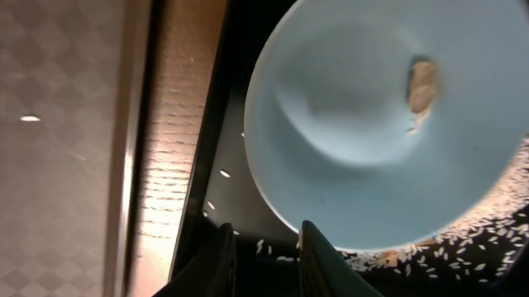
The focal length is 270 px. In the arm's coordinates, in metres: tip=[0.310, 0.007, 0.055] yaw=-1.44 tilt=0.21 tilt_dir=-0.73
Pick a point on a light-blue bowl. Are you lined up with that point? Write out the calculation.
Light-blue bowl: at (381, 182)
Going straight down, the gripper lands at: (244, 176)
Offset right in the picture ≈ 0.077 m
Offset up in the picture ≈ -0.003 m
Picture right, in the arm's axes = (cos(yaw), sin(yaw)) = (cos(-1.44), sin(-1.44)) = (0.130, -0.991)
Picture up, in the arm's axes = (-sin(yaw), cos(yaw)) = (0.991, 0.130)
Move = offset right * picture right + offset up * picture up = 0.077 * (0.130, -0.991) + (-0.003) * (0.991, 0.130) = (0.007, -0.077) m
New position = tip + move = (0.310, 0.007) + (0.007, -0.077) = (0.317, -0.070) m
Length of the move = sqrt(0.007^2 + (-0.077)^2) = 0.077 m
Lined up (within 0.02 m)? 0.077 >= 0.02, so no
